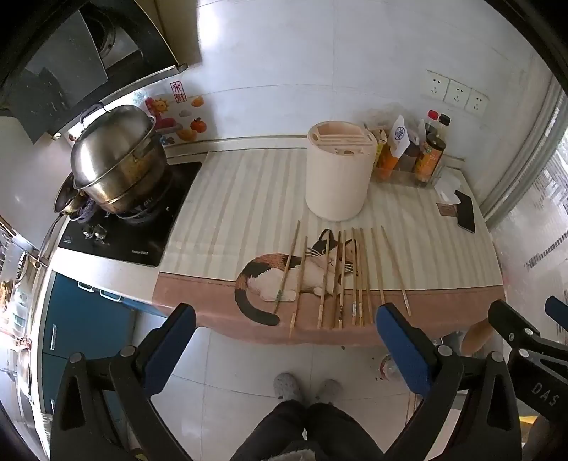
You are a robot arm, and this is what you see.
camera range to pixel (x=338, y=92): 50 cm
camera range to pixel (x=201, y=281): 48 cm
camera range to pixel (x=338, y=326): 40 cm
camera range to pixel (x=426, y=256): 46 cm
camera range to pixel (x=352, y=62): 41 cm
